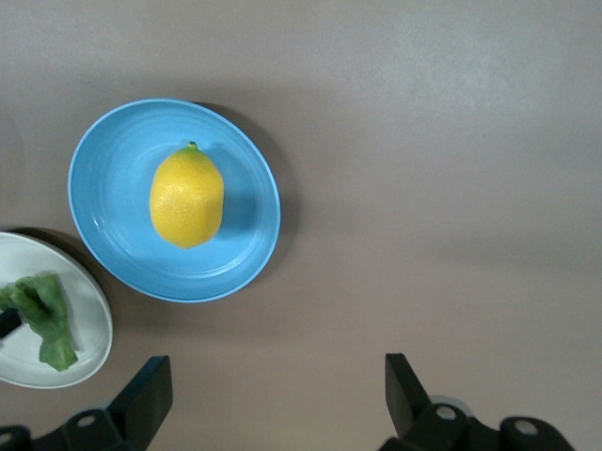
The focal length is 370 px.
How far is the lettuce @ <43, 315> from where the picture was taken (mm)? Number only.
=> 387
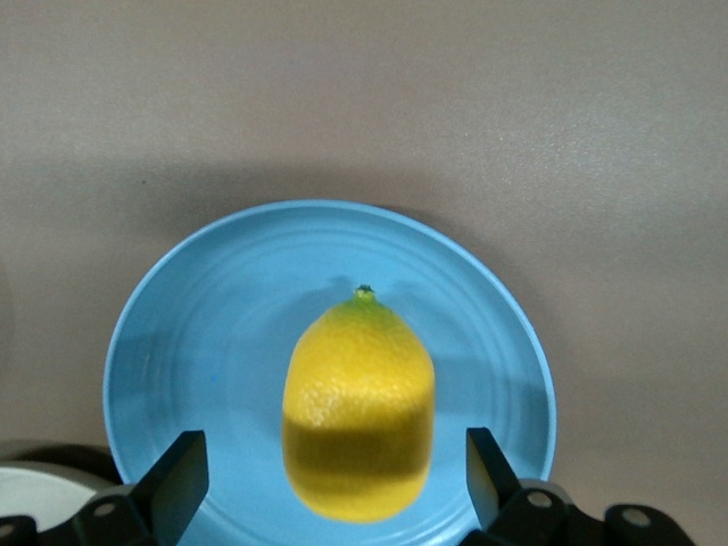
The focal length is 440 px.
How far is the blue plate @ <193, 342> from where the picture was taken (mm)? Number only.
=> 201
